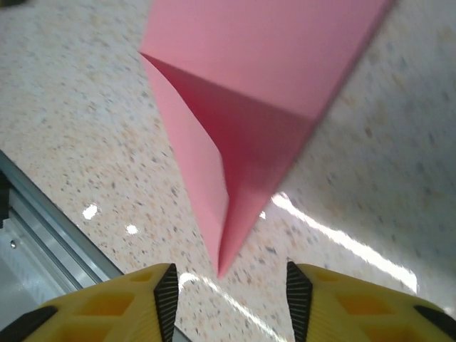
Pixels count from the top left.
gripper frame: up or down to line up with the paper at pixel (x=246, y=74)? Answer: Up.
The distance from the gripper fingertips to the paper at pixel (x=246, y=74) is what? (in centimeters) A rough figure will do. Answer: 9cm.
